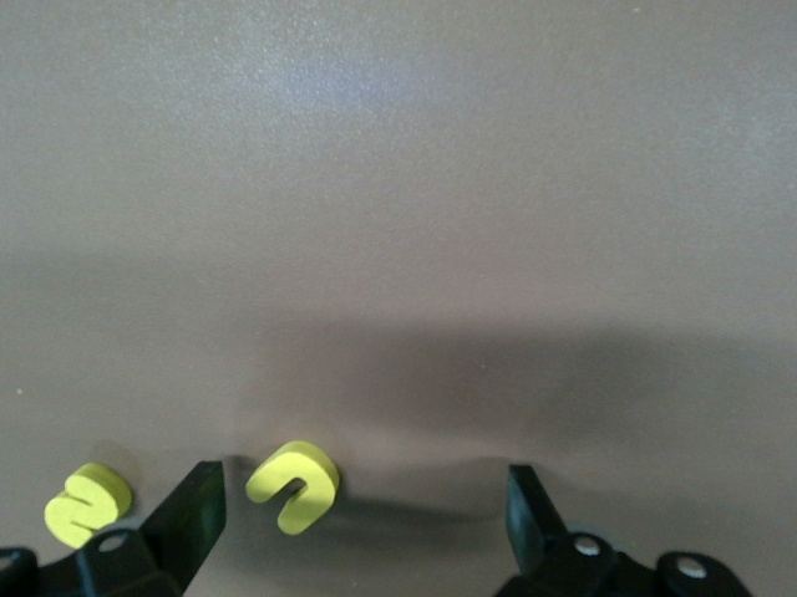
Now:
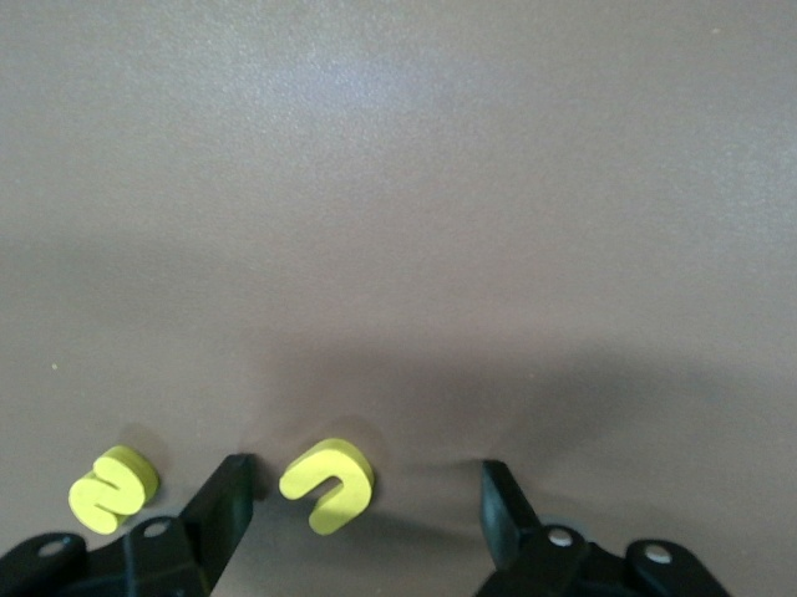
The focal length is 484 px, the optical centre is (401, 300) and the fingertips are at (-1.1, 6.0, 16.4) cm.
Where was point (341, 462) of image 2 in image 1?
[303, 464]
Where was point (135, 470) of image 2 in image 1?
[106, 486]
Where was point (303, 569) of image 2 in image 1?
[282, 565]
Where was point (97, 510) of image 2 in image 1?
[73, 527]
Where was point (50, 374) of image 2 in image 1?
[16, 399]
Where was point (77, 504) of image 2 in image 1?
[53, 522]
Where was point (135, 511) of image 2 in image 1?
[106, 525]
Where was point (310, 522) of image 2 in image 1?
[279, 523]
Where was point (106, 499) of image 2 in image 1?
[80, 515]
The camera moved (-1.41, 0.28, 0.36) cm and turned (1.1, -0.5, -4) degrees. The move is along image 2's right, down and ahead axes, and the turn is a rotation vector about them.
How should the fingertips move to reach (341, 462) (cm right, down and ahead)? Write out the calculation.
In image 1: (303, 464)
Lens distortion: small
Without the rotation = (303, 464) rotated by (-1.1, 0.5, 4) degrees = (295, 467)
Parallax in x = 295 − 341 = -46 px
Pixels from centre = 295 − 401 = -106 px
Depth = (focal length × move right − pixels from centre × move ahead) ÷ parallax = (484 × (-1.41) − (-106) × 0.36) ÷ (-46) = (-682.44 − (-38.16)) ÷ (-46) = -644.28 ÷ (-46) = 14.0 cm
Right of the camera = (x − centre x) × depth ÷ focal length = (341 − 401) × 14.0 ÷ 484 = -1.7 cm
Down from the camera = (y − centre y) × depth ÷ focal length = (462 − 300) × 14.0 ÷ 484 = 4.7 cm
Offset = (right, down, depth) − fingertips = (-1.7, 4.7, 14.0) − (-1.1, 6.0, 16.4) = (-0.6, -1.3, -2.4) cm
Would the fingertips close on that exact spot? maybe
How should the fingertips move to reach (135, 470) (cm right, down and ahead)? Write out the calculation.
In image 1: (106, 486)
Lens distortion: small
Without the rotation = (106, 486) rotated by (-1.1, 0.5, 4) degrees = (97, 475)
Parallax in x = 97 − 135 = -38 px
Pixels from centre = 97 − 401 = -304 px
Depth = (focal length × move right − pixels from centre × move ahead) ÷ parallax = (484 × (-1.41) − (-304) × 0.36) ÷ (-38) = (-682.44 − (-109.44)) ÷ (-38) = -573 ÷ (-38) = 15.1 cm
Right of the camera = (x − centre x) × depth ÷ focal length = (135 − 401) × 15.1 ÷ 484 = -8.3 cm
Down from the camera = (y − centre y) × depth ÷ focal length = (470 − 300) × 15.1 ÷ 484 = 5.3 cm
Offset = (right, down, depth) − fingertips = (-8.3, 5.3, 15.1) − (-1.1, 6.0, 16.4) = (-7.2, -0.7, -1.3) cm
Would the fingertips close on that exact spot? no
